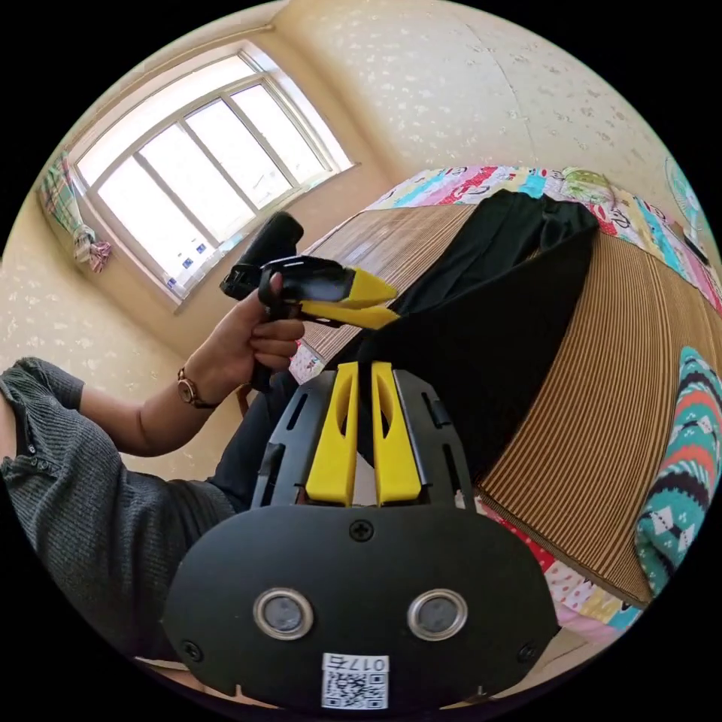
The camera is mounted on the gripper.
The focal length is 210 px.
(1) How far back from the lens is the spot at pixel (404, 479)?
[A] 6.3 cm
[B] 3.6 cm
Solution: [A] 6.3 cm
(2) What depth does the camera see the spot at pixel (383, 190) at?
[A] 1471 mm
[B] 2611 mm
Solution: [A] 1471 mm
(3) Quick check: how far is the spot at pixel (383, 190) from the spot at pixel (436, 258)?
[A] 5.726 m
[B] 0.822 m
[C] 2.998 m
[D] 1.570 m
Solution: [D] 1.570 m
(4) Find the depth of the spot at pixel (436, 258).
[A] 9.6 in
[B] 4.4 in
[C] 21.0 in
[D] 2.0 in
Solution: [C] 21.0 in
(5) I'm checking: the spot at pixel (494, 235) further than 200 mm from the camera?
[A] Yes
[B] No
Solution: [A] Yes
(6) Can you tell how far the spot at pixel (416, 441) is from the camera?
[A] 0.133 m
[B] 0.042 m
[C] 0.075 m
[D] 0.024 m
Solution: [C] 0.075 m
